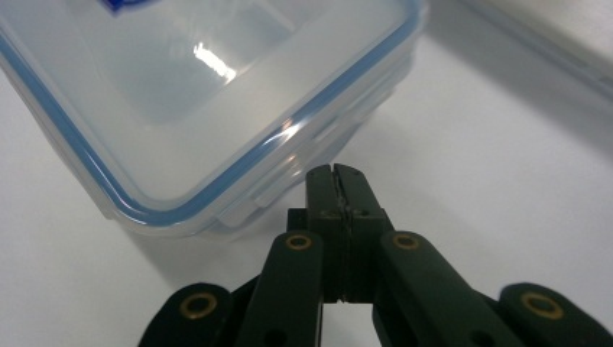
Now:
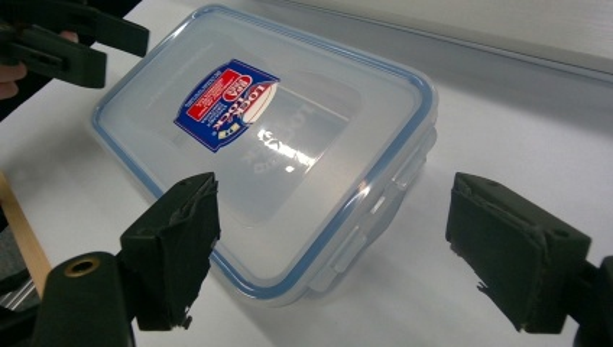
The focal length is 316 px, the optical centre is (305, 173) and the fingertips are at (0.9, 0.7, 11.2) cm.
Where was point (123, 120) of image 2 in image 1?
out of view
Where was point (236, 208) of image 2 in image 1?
[134, 98]
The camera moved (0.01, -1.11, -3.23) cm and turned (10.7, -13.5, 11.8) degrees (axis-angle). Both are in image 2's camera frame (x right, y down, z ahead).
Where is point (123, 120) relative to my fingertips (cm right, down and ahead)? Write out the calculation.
Same point in image 1: out of view, so can't triangulate
Depth by eye ≈ 19.8 cm
Right of the camera ≈ -11.6 cm
Down from the camera ≈ -3.3 cm
Offset = (right, down, depth) - fingertips = (-11.6, -3.3, 19.8) - (0.9, 0.7, 11.2) = (-12.5, -4.0, 8.6) cm
Between the fingers? no
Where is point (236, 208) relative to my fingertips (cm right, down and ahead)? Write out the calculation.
Same point in image 1: (134, 98)
Lens distortion: small
Without the rotation = (134, 98) rotated by (-10.7, 13.5, -11.8) degrees = (218, 187)
Parallax in y = 187 - 208 = -21 px
Pixels from centre = 187 - 173 = 14 px
Depth = (focal length · move down - pixels from centre · move ahead) / parallax = (316 · (-1.11) - 14 · (-3.23)) / (-21) = (-350.76 - (-45.22)) / (-21) = -305.54 / (-21) = 14.5 cm
Right of the camera = (x - centre x) · depth / focal length = (236 - 305) · 14.5 / 316 = -3.2 cm
Down from the camera = (y - centre y) · depth / focal length = (208 - 173) · 14.5 / 316 = 1.6 cm
Offset = (right, down, depth) - fingertips = (-3.2, 1.6, 14.5) - (0.9, 0.7, 11.2) = (-4.1, 0.9, 3.3) cm
Between the fingers? no
